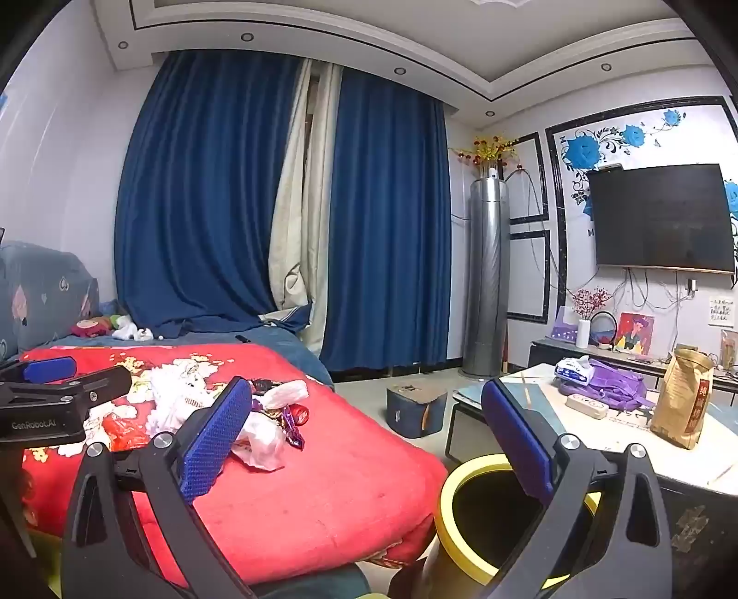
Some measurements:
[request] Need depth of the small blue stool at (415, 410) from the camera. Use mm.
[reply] 1329
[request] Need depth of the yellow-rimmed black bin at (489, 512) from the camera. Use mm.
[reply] 352
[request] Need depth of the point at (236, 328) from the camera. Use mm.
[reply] 1601
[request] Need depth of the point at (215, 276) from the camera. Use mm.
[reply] 1690
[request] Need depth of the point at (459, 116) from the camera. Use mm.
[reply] 2434
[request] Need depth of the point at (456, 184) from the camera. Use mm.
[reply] 2484
